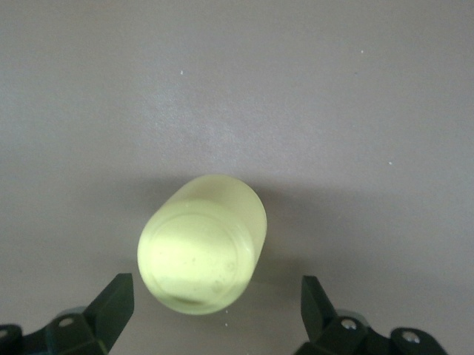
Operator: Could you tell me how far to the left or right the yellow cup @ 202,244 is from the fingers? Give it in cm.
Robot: left 0.6
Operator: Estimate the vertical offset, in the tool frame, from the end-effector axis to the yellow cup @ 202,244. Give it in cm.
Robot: up 3.4
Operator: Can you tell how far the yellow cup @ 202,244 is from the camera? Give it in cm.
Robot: 12.9
